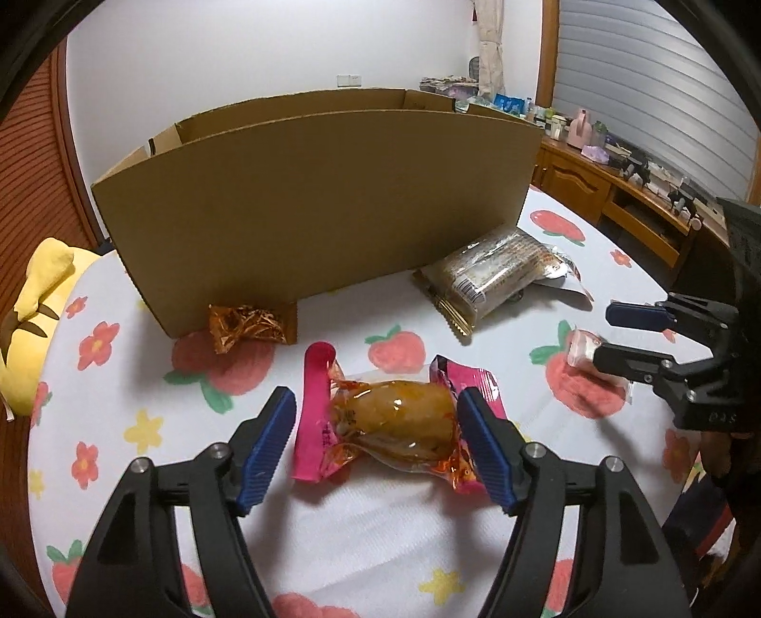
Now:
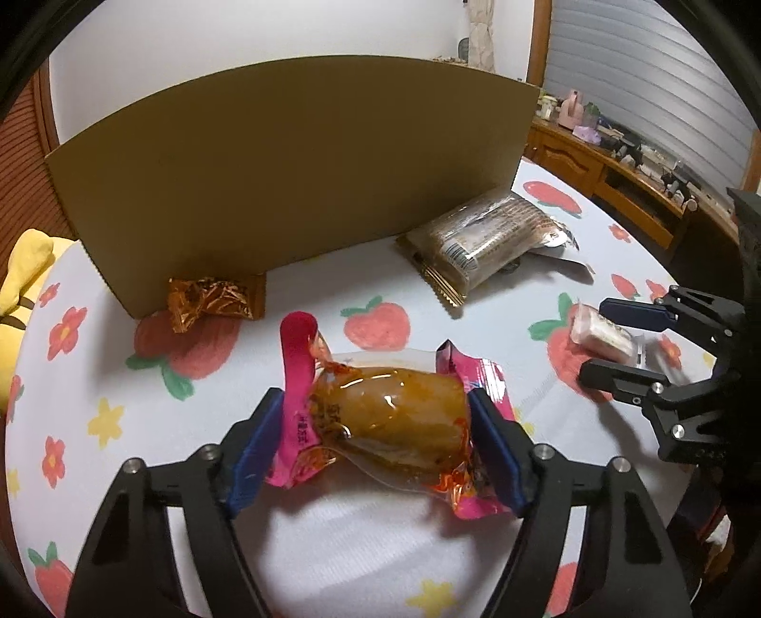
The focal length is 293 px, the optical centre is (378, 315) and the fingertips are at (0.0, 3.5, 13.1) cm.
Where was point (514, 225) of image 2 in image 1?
[518, 261]
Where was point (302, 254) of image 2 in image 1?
[328, 285]
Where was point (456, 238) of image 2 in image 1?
[467, 274]
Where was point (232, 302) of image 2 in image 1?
[268, 328]
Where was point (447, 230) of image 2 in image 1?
[459, 267]
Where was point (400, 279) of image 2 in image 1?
[416, 310]
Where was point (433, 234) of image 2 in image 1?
[445, 270]
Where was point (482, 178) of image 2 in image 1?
[489, 217]
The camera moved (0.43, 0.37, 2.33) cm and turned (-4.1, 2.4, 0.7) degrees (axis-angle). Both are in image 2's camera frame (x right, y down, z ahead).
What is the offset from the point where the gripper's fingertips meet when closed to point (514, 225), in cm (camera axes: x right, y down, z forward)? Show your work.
In image 1: (518, 261)
Lens distortion: too large to triangulate
Depth ≈ 15.9 cm
Right of the camera ≈ 8.4 cm
Down from the camera ≈ -5.5 cm
From the fingertips = (right, down, depth) − fingertips = (8.4, -5.5, 15.9) − (0.0, 3.5, 13.1) = (8.4, -9.0, 2.8) cm
Between the fingers? no
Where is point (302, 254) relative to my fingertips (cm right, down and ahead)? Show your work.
In image 1: (328, 285)
Lens distortion: too large to triangulate
Depth ≈ 17.3 cm
Right of the camera ≈ -4.7 cm
Down from the camera ≈ -3.7 cm
From the fingertips = (right, down, depth) − fingertips = (-4.7, -3.7, 17.3) − (0.0, 3.5, 13.1) = (-4.7, -7.2, 4.2) cm
Between the fingers? no
